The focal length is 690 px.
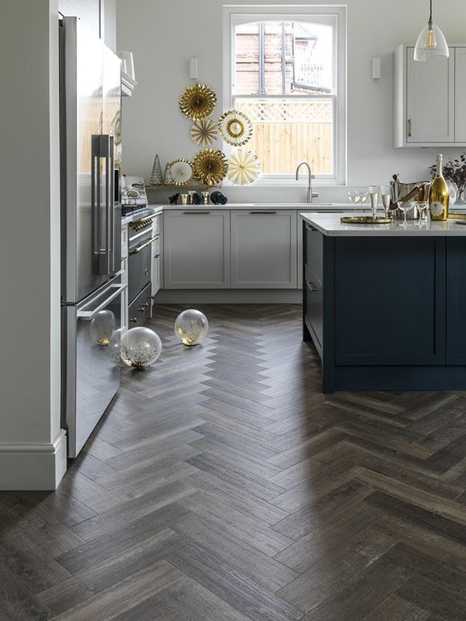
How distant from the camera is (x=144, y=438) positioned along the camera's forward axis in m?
2.90

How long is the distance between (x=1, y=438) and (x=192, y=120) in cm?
495

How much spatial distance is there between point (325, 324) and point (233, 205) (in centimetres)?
310

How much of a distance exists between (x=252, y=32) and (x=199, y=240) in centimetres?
216

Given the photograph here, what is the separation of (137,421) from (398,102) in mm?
4636

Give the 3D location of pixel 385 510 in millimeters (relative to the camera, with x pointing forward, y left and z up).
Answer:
(2203, -488, -639)

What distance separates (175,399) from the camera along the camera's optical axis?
345 cm

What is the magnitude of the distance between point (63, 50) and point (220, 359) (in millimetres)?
2269

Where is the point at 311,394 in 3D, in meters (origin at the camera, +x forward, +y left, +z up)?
(3.54, -0.40, -0.43)

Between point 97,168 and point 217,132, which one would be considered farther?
point 217,132

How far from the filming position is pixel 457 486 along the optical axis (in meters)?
2.38

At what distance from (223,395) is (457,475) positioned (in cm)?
138

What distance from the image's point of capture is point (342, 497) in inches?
90.6

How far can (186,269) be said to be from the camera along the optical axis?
253 inches

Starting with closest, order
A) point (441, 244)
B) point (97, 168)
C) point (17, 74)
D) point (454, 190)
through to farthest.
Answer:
point (17, 74) < point (97, 168) < point (441, 244) < point (454, 190)

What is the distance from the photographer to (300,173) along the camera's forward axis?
273 inches

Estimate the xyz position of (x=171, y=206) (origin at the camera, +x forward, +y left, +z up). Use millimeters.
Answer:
(6365, 563, 954)

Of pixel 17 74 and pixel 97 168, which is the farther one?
pixel 97 168

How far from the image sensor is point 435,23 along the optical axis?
262 inches

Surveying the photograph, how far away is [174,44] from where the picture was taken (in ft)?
21.9

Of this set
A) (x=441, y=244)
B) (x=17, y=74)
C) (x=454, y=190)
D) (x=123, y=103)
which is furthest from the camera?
(x=123, y=103)

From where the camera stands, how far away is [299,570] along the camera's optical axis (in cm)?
185
